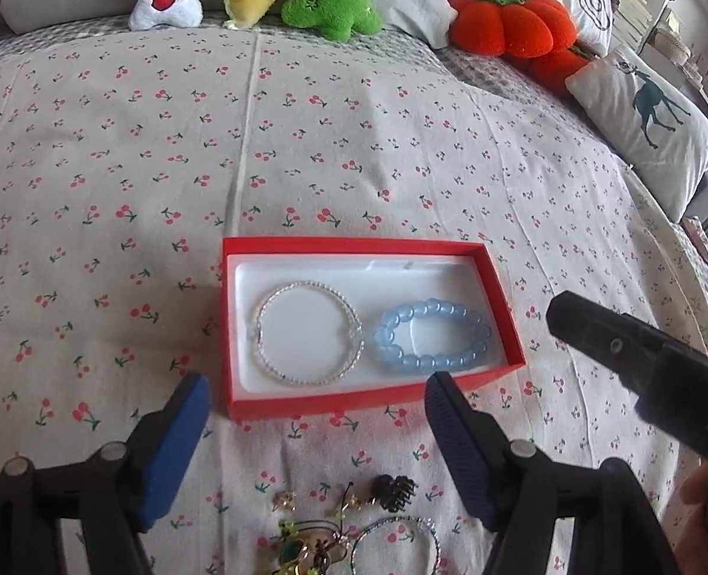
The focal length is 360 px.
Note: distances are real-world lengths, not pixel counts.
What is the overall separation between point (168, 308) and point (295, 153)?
0.182m

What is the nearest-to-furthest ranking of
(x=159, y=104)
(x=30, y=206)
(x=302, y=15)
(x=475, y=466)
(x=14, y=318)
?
(x=475, y=466) < (x=14, y=318) < (x=30, y=206) < (x=159, y=104) < (x=302, y=15)

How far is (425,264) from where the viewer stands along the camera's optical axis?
0.241 meters

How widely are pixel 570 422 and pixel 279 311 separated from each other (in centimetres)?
25.5

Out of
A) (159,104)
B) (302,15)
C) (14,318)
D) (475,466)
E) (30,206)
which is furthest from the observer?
(302,15)

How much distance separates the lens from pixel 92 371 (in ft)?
0.547

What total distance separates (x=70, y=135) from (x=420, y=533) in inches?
17.06

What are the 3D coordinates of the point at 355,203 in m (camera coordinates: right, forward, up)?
(0.002, 0.288, 0.068)

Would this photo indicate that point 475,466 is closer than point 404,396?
Yes

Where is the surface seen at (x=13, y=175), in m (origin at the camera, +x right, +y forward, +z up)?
(-0.306, 0.206, 0.105)

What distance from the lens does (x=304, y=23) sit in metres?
0.440

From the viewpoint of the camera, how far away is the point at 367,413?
0.221m

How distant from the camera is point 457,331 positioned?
226mm

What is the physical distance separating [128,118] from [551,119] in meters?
0.582

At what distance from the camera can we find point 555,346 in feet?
0.960

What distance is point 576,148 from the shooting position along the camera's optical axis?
45.2cm

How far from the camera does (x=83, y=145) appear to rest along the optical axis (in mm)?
245

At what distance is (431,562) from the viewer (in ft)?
0.574

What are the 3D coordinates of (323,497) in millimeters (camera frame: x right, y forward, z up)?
(-15, 183, -121)

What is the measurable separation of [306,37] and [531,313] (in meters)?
0.483

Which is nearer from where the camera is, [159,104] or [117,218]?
[117,218]

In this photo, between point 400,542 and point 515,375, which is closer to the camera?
point 400,542

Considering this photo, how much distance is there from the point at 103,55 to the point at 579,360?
1.903 feet
